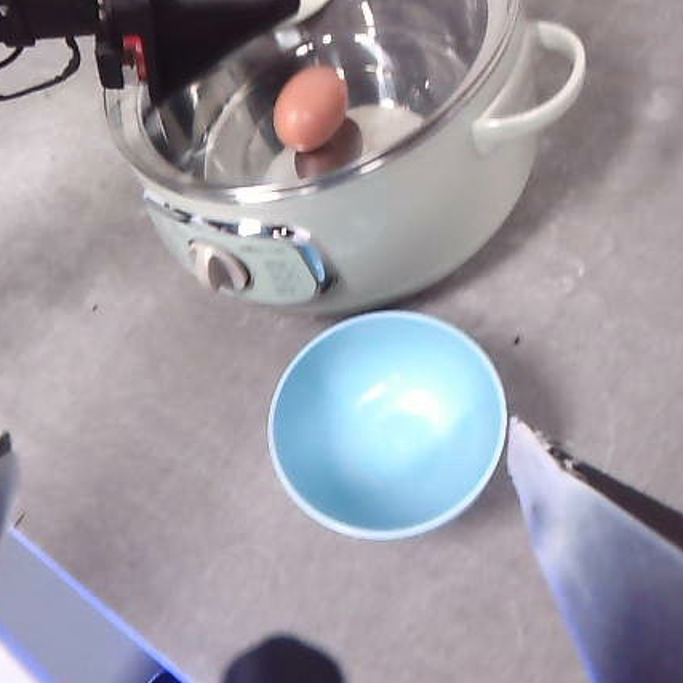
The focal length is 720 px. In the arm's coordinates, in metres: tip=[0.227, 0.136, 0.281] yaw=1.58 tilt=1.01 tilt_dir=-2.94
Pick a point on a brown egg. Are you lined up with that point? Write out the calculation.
Brown egg: pixel (311, 107)
Going straight down, the gripper lands at: (426, 677)
Error right in the picture ≈ -0.025 m
Error up in the picture ≈ 0.302 m
Picture right, in the arm's axes = (cos(yaw), sin(yaw)) = (cos(1.58), sin(1.58)) = (-0.009, 1.000)
Picture up, in the arm's axes = (-sin(yaw), cos(yaw)) = (-1.000, -0.009)
Move = error right * picture right + error up * picture up = -0.025 * (-0.009, 1.000) + 0.302 * (-1.000, -0.009) = (-0.302, -0.028) m
Goal = tip + move = (0.227, 0.136) + (-0.302, -0.028) = (-0.075, 0.108) m
Distance to move = sqrt((-0.302)^2 + (-0.028)^2) = 0.303 m
Lined up (within 0.02 m)? 0.303 >= 0.02, so no
